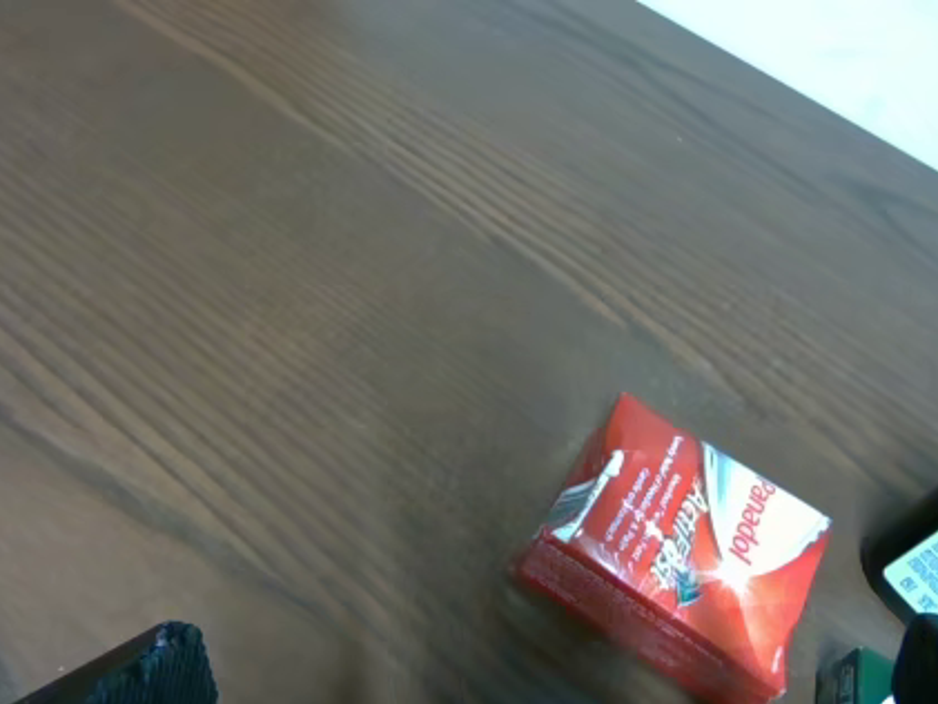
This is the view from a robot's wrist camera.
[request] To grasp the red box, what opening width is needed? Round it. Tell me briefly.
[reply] Roughly 8 centimeters.
